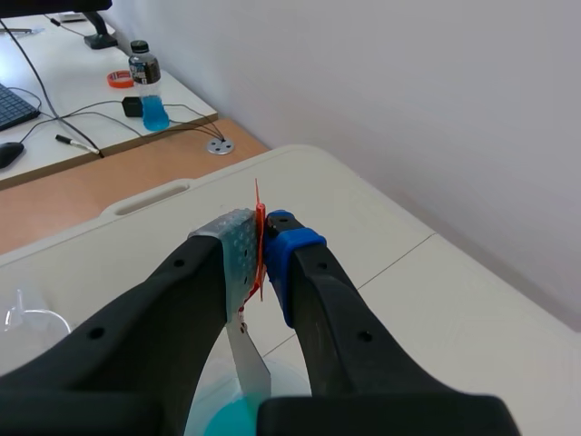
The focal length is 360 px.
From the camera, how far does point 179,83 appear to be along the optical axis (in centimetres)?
117.0

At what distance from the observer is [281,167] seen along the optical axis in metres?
0.544

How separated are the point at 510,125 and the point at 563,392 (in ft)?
1.063

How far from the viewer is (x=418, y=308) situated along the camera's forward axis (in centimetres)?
38.6

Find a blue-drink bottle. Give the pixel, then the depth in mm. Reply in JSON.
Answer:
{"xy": [148, 87], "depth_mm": 895}

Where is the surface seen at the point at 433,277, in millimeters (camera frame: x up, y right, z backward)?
(-72, 162, -417)

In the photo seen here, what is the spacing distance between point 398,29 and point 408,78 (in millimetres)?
74

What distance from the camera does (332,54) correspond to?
0.660m

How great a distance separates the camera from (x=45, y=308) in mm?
357

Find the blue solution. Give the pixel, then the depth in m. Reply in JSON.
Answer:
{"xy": [225, 422], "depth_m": 0.273}

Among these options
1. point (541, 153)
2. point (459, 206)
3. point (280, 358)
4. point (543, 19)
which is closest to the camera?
point (280, 358)

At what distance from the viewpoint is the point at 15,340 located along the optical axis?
1.087ft

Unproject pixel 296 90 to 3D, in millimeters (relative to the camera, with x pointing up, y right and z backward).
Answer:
(276, 1, -779)

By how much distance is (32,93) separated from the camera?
1.053 m

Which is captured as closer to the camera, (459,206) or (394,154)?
(459,206)

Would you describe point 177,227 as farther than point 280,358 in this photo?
Yes

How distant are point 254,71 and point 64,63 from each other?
2.629 ft

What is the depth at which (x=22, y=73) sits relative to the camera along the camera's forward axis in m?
1.136

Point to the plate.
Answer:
(247, 357)

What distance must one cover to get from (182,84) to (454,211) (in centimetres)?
96.3
